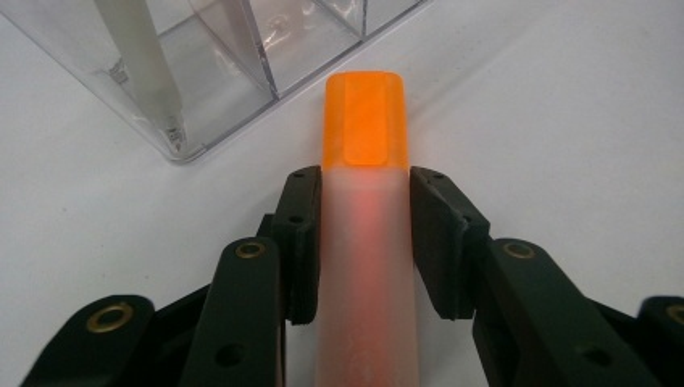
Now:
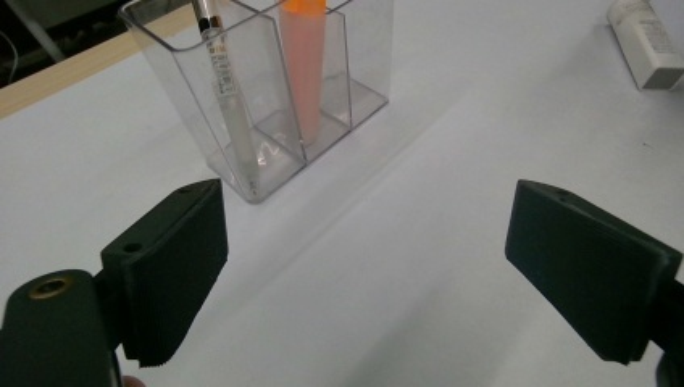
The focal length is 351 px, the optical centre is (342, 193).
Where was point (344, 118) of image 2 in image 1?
[352, 16]
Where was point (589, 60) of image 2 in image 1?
out of view
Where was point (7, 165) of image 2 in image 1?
out of view
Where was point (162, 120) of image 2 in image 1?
out of view
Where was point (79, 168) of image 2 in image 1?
out of view
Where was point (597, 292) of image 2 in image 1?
on the gripper
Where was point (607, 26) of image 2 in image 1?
out of view
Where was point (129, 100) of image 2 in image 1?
out of view
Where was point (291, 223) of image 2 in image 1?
[238, 207]
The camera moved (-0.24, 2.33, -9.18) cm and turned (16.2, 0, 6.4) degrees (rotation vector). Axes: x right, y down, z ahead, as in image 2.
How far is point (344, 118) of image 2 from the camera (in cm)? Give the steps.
Match in image 1: (352, 16)
Lens distortion: small
Corrected for the turn = (352, 16) rotated by (-16.2, 0, -6.4) degrees = (338, 127)
Shift in y = 127 - 118 = 9 px, too small to triangulate
Depth by eye ≈ 22.6 cm
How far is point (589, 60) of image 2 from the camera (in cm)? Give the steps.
Match in image 1: out of view, so can't triangulate
Depth by eye ≈ 26.6 cm
